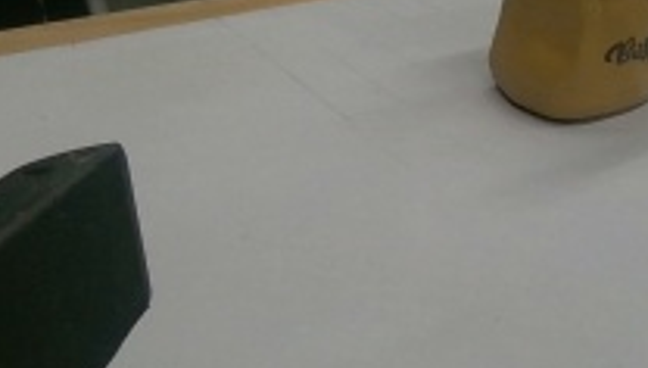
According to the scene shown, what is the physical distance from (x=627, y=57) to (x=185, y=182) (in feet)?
0.621

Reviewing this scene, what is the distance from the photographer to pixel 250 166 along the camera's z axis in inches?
10.83

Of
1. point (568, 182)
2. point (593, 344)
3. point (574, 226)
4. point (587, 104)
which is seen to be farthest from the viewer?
point (587, 104)

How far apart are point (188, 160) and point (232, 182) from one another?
0.027m

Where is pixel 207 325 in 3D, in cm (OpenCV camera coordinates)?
(-3.3, 4.1, 20.1)

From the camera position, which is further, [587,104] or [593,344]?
[587,104]

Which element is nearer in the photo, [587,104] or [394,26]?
[587,104]

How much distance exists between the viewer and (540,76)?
28.5 centimetres

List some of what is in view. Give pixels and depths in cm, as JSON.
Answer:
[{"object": "tan pouch", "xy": [584, 17], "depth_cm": 26.6}]

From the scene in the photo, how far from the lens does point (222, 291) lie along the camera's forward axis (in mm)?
213

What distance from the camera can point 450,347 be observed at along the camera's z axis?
0.609ft

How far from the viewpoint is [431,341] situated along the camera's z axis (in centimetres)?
18.8

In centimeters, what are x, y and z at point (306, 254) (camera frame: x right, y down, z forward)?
(-0.5, 2.3, 22.6)

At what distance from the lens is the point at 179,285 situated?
0.217m

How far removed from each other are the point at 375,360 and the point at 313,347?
18 mm

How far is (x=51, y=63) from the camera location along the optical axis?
371 mm

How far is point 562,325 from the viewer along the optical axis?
18.8 cm

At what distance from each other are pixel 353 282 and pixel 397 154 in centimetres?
8.1
